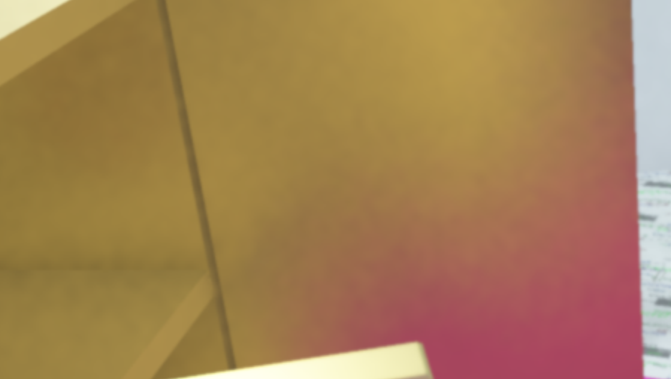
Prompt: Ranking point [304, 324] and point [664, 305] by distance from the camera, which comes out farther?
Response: Point [664, 305].

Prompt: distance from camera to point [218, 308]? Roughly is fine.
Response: The camera is 29 inches from point [218, 308].

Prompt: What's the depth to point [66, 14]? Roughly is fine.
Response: Approximately 23 inches.

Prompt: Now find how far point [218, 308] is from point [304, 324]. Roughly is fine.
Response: Straight line: 2 inches.

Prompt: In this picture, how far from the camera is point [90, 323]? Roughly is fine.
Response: It's 27 inches away.

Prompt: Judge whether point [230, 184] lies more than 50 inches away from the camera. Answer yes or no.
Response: No

